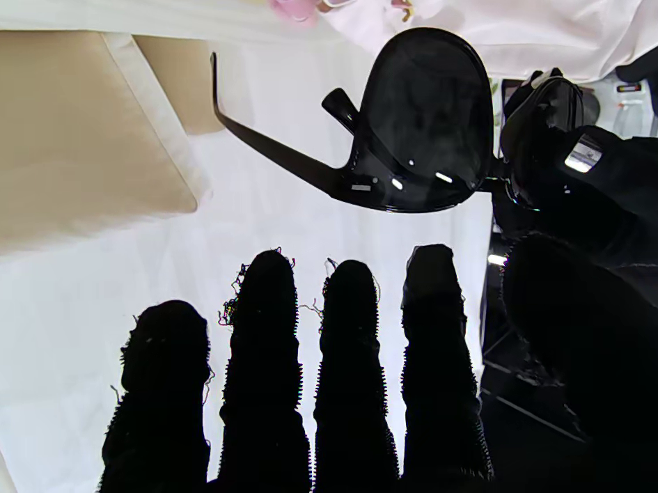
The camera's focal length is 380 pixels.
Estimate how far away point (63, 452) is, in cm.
41.4
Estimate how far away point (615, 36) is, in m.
0.43
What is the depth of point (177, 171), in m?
0.47
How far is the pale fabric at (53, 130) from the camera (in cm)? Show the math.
Real size ~ 21.8 cm
Edge pixels: (53, 32), (53, 244)
Size in pixels = 244 - 32 = 212 px
Distance = focal length * real size / size in pixels = 380 * 21.8 / 212 = 39.1 cm
